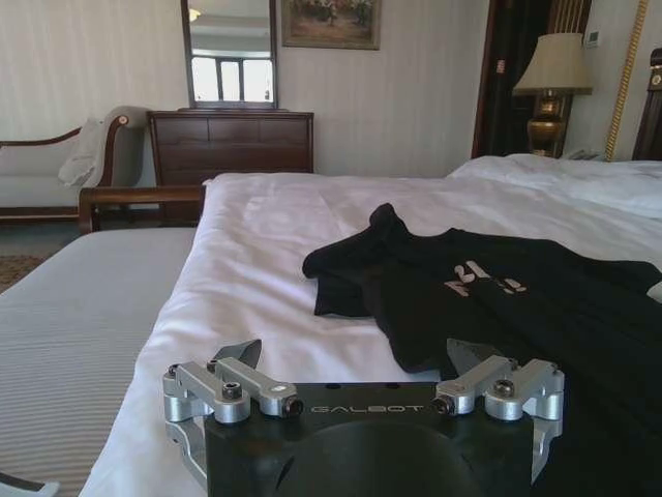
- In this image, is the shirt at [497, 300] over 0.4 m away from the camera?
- Yes.
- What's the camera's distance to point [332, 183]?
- Looks like 1.4 m.
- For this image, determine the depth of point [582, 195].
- Around 1.2 m.
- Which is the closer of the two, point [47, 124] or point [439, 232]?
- Should be point [439, 232].
